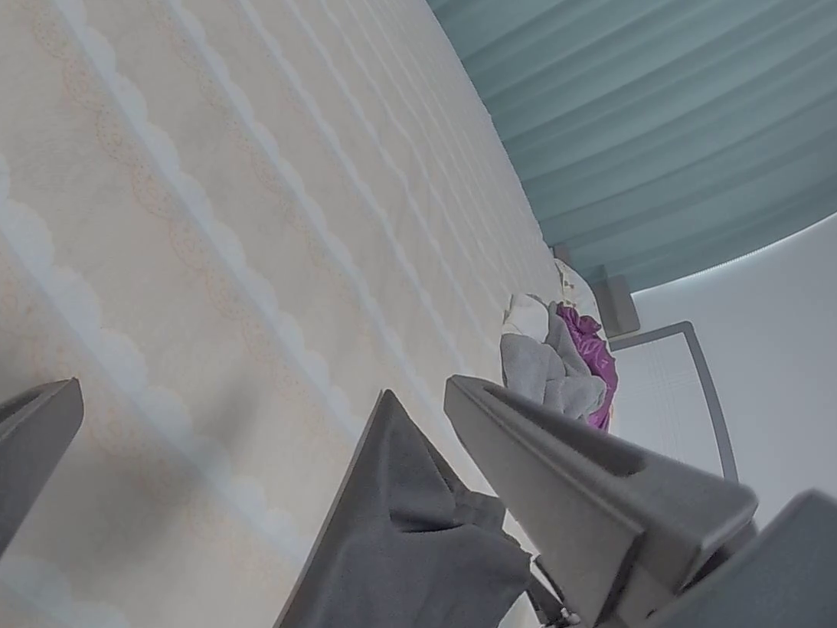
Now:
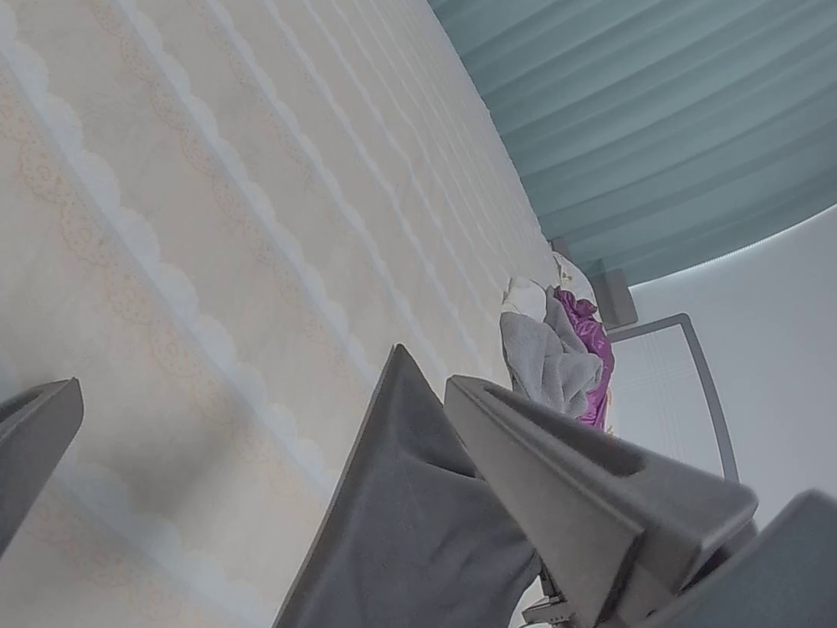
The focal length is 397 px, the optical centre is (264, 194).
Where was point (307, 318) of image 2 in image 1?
[281, 375]
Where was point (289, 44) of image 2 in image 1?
[271, 56]
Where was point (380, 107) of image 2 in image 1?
[374, 121]
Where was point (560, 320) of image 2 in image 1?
[563, 339]
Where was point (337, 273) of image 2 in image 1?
[318, 319]
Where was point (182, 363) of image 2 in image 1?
[127, 443]
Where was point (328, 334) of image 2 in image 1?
[305, 389]
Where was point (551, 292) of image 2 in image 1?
[554, 308]
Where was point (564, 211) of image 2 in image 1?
[567, 215]
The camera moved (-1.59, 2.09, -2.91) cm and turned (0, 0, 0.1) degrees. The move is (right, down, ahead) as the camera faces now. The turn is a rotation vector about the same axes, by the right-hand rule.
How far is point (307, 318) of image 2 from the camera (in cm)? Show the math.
Same point in image 1: (281, 375)
Lens distortion: too large to triangulate
Depth by eye ≈ 21.9 cm
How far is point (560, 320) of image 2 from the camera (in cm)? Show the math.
Same point in image 1: (563, 339)
Lens distortion: too large to triangulate
Depth by eye ≈ 53.1 cm
